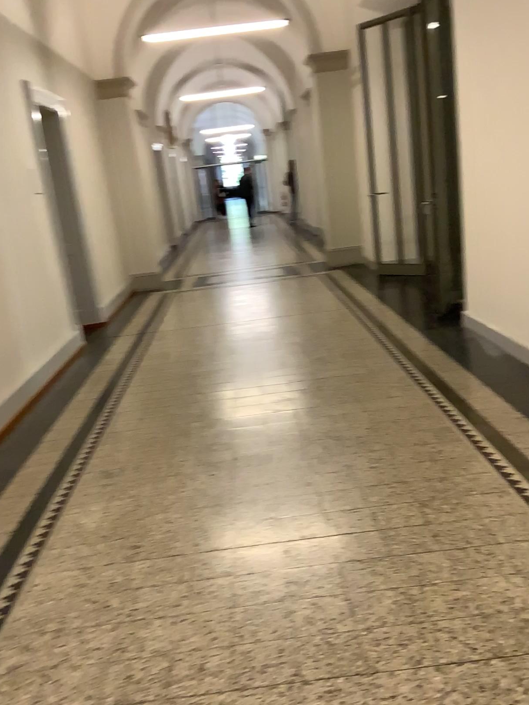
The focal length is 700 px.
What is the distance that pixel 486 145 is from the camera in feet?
15.9

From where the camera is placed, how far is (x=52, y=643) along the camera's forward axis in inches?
92.4

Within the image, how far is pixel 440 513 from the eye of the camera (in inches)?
113

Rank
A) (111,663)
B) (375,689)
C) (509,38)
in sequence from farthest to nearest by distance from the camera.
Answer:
(509,38), (111,663), (375,689)

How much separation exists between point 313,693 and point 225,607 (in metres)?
0.52

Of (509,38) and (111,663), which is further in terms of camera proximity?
(509,38)

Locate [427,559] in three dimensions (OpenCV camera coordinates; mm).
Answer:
(600, 761, 2563)

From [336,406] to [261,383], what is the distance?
77cm

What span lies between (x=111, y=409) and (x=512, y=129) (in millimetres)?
3193

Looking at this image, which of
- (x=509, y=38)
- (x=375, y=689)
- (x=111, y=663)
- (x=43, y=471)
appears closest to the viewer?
(x=375, y=689)

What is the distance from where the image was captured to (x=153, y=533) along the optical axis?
301 cm

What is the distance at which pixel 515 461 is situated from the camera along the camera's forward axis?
3258mm

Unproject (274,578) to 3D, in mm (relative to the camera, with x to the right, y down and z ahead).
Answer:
(37, 832, 2560)

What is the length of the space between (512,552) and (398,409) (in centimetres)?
166

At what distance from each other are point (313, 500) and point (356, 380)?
1.76m

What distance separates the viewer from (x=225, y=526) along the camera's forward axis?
299cm

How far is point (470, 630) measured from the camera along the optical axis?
216 centimetres

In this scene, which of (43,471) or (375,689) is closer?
(375,689)

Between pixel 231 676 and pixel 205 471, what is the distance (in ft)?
5.13

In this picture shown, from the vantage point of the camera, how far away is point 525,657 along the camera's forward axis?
203cm

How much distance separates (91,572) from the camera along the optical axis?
276 centimetres

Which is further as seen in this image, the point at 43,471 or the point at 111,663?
the point at 43,471

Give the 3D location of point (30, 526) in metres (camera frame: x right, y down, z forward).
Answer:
(-1.07, 0.80, 3.19)
